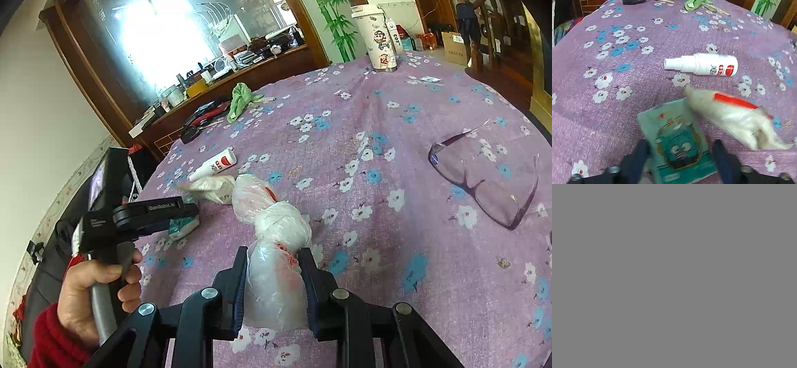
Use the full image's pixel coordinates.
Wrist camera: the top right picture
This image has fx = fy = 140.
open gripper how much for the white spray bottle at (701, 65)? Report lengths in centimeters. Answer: 2.9 cm
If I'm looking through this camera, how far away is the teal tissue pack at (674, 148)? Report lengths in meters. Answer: 0.112 m
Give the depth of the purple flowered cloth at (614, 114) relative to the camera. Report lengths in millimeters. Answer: 140 mm
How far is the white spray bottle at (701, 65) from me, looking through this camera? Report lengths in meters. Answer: 0.167 m
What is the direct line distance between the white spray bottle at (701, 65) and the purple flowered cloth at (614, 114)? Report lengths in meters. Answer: 0.120 m
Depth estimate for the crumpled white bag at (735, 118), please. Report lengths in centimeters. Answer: 11.5 cm
